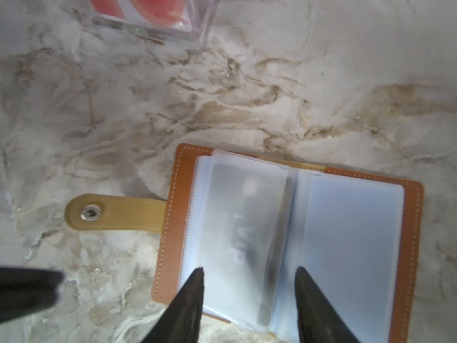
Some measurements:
The card holder near x=411, y=236 lies ahead of the gripper tips, along the gripper axis, by 2.1 centimetres.
To bring the jaws onto the card holder near x=411, y=236 vertically in the wrist view, the gripper should travel 0.3 centimetres up.
For alignment with the card holder near x=411, y=236, the direction of travel is right.
